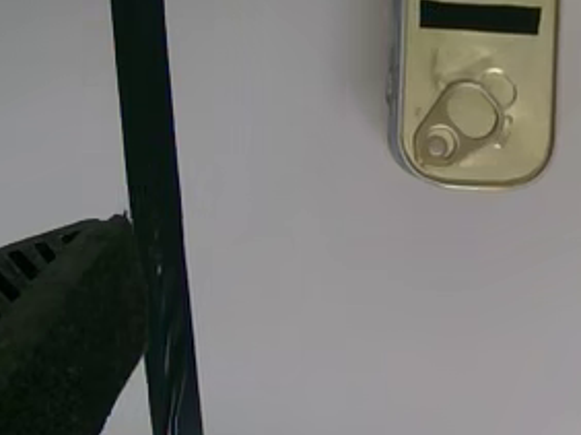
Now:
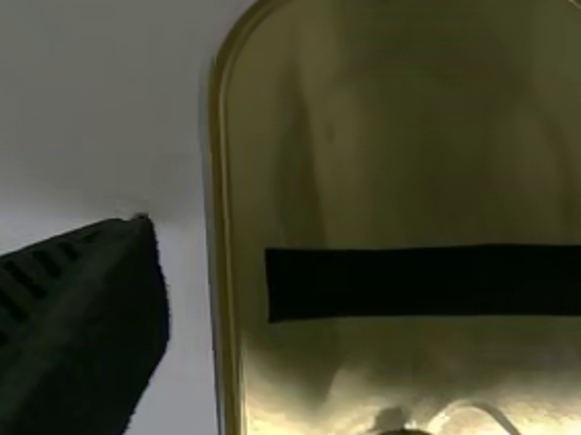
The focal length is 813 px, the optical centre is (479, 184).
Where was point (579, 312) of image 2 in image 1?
[536, 33]
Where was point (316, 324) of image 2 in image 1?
[436, 31]
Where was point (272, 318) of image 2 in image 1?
[420, 26]
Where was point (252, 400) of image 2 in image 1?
[410, 61]
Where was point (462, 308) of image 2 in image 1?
[493, 29]
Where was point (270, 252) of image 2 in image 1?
[422, 0]
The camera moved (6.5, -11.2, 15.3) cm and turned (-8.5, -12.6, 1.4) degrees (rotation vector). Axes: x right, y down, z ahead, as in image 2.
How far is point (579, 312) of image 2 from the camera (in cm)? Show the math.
Match in image 1: (536, 33)
Lens distortion: small
With the camera's turn undone = (536, 33) rotated by (8.5, 12.6, -1.4) degrees = (723, -110)
Parallax in y = -110 - 312 = -422 px
Pixels from centre = -110 - 184 = -294 px
Depth = (focal length * move down - pixels from centre * move ahead) / parallax = (813 * (-11.2) - (-294) * 15.3) / (-422) = (-9105.6 - (-4498.2)) / (-422) = -4607.4 / (-422) = 10.9 cm
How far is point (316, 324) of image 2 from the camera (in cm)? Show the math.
Match in image 1: (436, 31)
Lens distortion: small
With the camera's turn undone = (436, 31) rotated by (8.5, 12.6, -1.4) degrees = (613, -103)
Parallax in y = -103 - 324 = -427 px
Pixels from centre = -103 - 184 = -287 px
Depth = (focal length * move down - pixels from centre * move ahead) / parallax = (813 * (-11.2) - (-287) * 15.3) / (-427) = (-9105.6 - (-4391.1)) / (-427) = -4714.5 / (-427) = 11.0 cm
